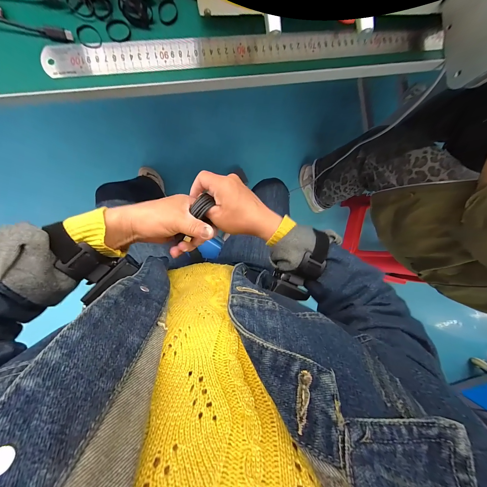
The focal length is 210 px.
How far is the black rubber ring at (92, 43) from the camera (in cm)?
25.1
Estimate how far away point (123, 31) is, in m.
0.255
